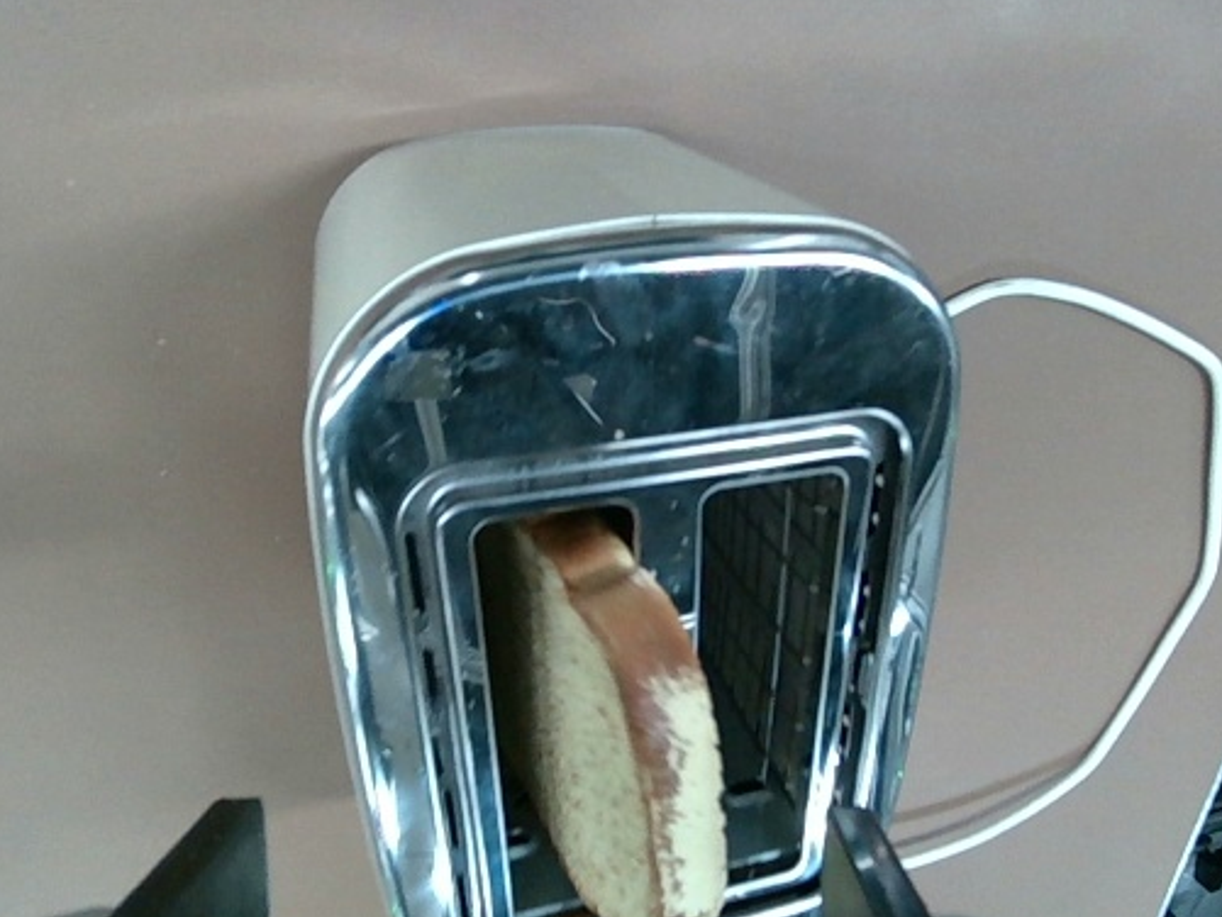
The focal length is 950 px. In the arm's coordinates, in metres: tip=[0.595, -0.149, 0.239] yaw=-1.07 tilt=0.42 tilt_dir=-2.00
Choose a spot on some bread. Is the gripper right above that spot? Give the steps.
Bread: at (606, 732)
Going straight down, the gripper lands at: (495, 629)
Gap right in the picture: about 0.019 m
Gap up in the picture: about -0.013 m
Picture right, in the arm's axes = (cos(yaw), sin(yaw)) = (cos(-1.07), sin(-1.07)) = (0.480, -0.877)
Picture up, in the arm's axes = (-sin(yaw), cos(yaw)) = (0.877, 0.480)
Move = gap right * picture right + gap up * picture up = 0.019 * (0.480, -0.877) + (-0.013) * (0.877, 0.480) = (-0.002, -0.023) m
Goal = tip + move = (0.595, -0.149) + (-0.002, -0.023) = (0.593, -0.172) m
Length of the move = sqrt((-0.002)^2 + (-0.023)^2) = 0.023 m
Lined up (within 0.02 m)? 0.023 >= 0.02, so no
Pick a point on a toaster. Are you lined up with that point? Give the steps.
Toaster: at (562, 213)
Going straight down, the gripper lands at: (495, 629)
Gap right in the picture: about 0.023 m
Gap up in the picture: about 0.090 m
Picture right, in the arm's axes = (cos(yaw), sin(yaw)) = (cos(-1.07), sin(-1.07)) = (0.480, -0.877)
Picture up, in the arm's axes = (-sin(yaw), cos(yaw)) = (0.877, 0.480)
Move = gap right * picture right + gap up * picture up = 0.023 * (0.480, -0.877) + 0.090 * (0.877, 0.480) = (0.090, 0.023) m
Goal = tip + move = (0.595, -0.149) + (0.090, 0.023) = (0.685, -0.126) m
Length of the move = sqrt(0.090^2 + 0.023^2) = 0.093 m
Lined up (within 0.02 m)? 0.093 >= 0.02, so no
